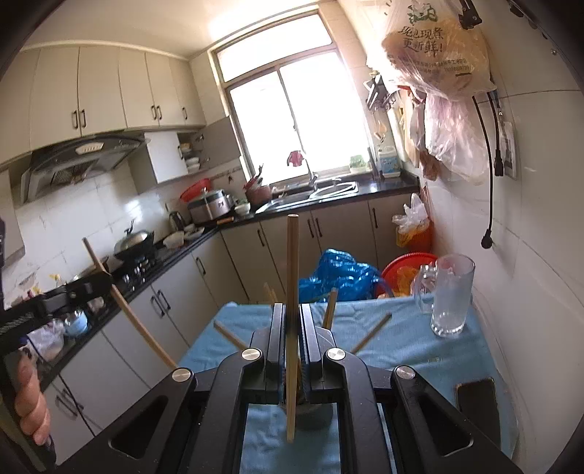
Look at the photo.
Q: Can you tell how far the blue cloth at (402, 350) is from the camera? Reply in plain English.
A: From the viewpoint of this photo, the blue cloth at (402, 350) is 36.7 centimeters away.
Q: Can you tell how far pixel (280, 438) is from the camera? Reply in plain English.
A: From the viewpoint of this photo, pixel (280, 438) is 27.2 centimeters away.
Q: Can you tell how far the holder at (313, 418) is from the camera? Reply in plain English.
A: From the viewpoint of this photo, the holder at (313, 418) is 25.4 centimeters away.
